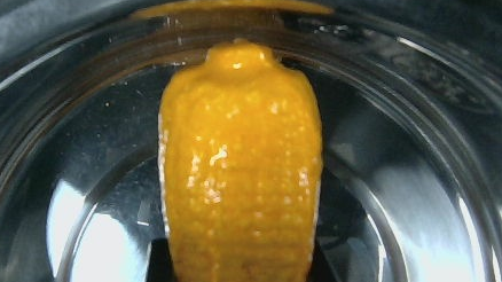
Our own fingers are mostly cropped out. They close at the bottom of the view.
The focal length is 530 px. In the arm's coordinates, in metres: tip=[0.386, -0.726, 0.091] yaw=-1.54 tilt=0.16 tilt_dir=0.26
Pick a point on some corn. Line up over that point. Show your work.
Corn: pixel (241, 195)
Where the gripper would land: (235, 274)
Error right in the picture ~ 0.001 m
Error up in the picture ~ 0.028 m
Picture right, in the arm's axes = (cos(yaw), sin(yaw)) = (cos(-1.54), sin(-1.54)) = (0.031, -1.000)
Picture up, in the arm's axes = (-sin(yaw), cos(yaw)) = (1.000, 0.031)
Move = error right * picture right + error up * picture up = 0.001 * (0.031, -1.000) + 0.028 * (1.000, 0.031) = (0.028, 0.000) m
Goal = tip + move = (0.386, -0.726) + (0.028, 0.000) = (0.414, -0.726) m
Distance to move = sqrt(0.028**2 + 0.000**2) = 0.028 m
Lined up before the move (within 0.02 m)? 0.028 >= 0.02, so no
